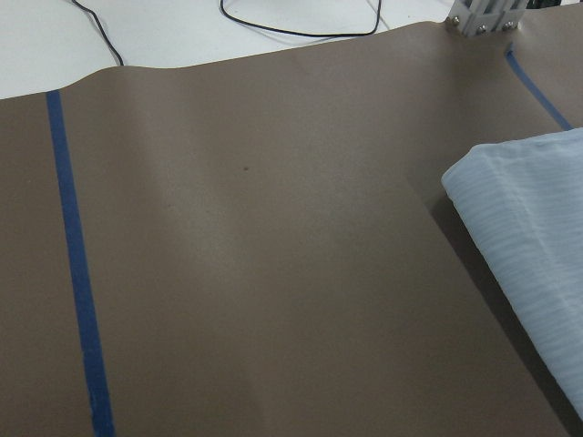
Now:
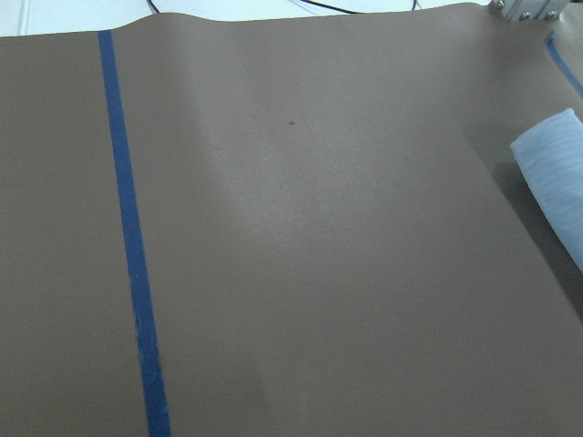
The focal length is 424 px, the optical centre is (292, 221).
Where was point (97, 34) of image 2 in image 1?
[45, 95]
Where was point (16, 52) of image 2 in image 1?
out of view
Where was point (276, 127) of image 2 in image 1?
[229, 174]
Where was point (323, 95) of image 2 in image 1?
[277, 135]
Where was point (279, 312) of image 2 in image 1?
[236, 374]
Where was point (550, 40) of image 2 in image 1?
[509, 52]
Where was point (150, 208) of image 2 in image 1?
[101, 274]
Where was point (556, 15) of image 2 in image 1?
[513, 26]
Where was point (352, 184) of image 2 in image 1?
[309, 227]
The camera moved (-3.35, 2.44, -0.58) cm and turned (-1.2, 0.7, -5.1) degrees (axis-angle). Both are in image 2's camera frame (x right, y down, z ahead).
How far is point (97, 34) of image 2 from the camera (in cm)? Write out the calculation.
Same point in image 1: (45, 95)
Lens distortion: small
With the camera's turn undone = (45, 95) rotated by (1.2, -0.7, 5.1) degrees = (49, 62)
Disparity in x = 49 - 97 = -48 px
Pixels from centre = 49 - 292 = -243 px
Depth = (focal length * move right - pixels from centre * move ahead) / disparity = (424 * (-3.35) - (-243) * (-0.58)) / (-48) = (-1420.4 - 140.94) / (-48) = -1561.34 / (-48) = 32.5 cm
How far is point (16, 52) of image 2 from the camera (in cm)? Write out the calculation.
Same point in image 1: out of view, so can't triangulate
Estimated depth: about 30.6 cm
